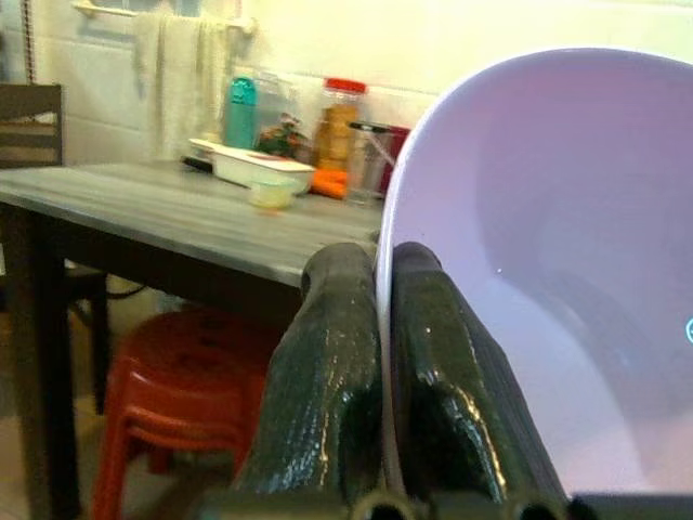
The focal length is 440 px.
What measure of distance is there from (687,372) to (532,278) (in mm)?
53

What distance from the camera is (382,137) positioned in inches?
31.71

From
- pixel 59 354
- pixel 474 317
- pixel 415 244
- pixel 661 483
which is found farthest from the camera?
pixel 59 354

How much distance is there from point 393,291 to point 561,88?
7.3 cm

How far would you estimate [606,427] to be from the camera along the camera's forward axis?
131 millimetres

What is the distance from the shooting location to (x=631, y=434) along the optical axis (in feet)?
0.43

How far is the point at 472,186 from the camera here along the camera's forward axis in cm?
12.1

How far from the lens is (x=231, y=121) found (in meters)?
1.01

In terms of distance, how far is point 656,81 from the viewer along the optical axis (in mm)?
107

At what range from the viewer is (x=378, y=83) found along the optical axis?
1.09 m

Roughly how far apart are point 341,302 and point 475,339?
0.02 meters

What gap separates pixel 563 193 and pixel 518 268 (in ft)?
0.09

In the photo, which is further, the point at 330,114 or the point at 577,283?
the point at 330,114

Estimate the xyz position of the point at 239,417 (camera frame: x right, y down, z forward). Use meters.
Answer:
(-0.181, 0.284, 0.750)

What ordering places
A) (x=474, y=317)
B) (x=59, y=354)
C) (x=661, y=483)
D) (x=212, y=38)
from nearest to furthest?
(x=474, y=317)
(x=661, y=483)
(x=59, y=354)
(x=212, y=38)

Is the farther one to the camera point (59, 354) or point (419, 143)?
point (59, 354)

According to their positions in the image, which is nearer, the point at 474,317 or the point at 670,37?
the point at 474,317

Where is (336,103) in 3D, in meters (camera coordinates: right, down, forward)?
(-0.021, -0.356, 1.043)

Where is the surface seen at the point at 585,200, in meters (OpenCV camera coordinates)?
(0.073, -0.016, 0.131)

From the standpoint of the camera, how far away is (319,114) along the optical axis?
1.07 meters

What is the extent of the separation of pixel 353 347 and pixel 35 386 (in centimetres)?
96.0

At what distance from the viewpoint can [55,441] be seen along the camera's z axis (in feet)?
2.74

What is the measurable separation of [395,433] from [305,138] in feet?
3.48
